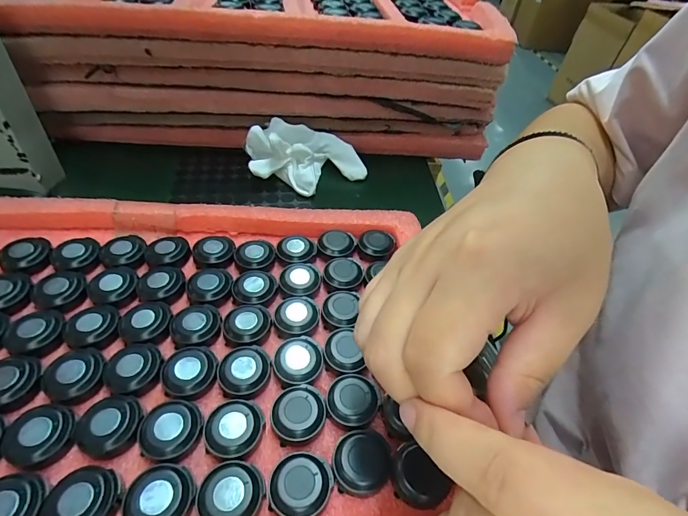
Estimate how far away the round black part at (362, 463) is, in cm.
20.0
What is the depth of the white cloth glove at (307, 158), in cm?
39.3
